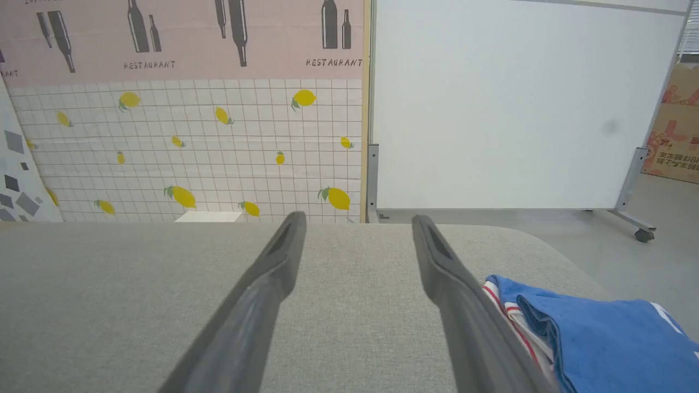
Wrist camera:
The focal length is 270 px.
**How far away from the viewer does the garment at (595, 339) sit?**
0.217 metres

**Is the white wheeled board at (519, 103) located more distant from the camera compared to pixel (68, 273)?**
Yes

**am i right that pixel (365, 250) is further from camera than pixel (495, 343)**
Yes

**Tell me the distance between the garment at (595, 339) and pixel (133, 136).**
1.250 metres

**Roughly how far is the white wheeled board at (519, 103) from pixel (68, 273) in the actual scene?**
1.287 metres

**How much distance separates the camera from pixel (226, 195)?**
1.015 metres

